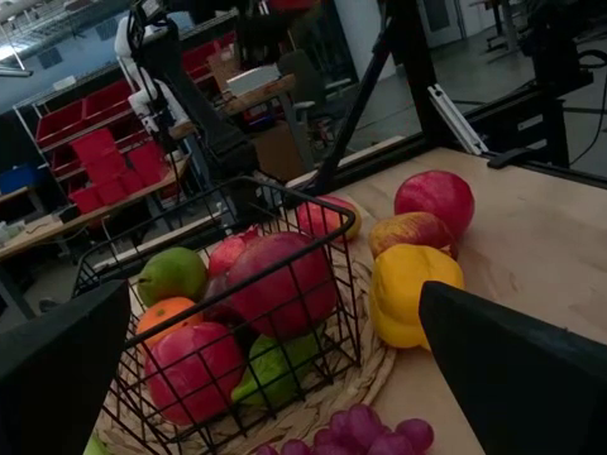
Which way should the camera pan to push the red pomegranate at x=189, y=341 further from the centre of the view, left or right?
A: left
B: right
B
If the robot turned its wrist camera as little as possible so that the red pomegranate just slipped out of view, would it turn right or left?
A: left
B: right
B
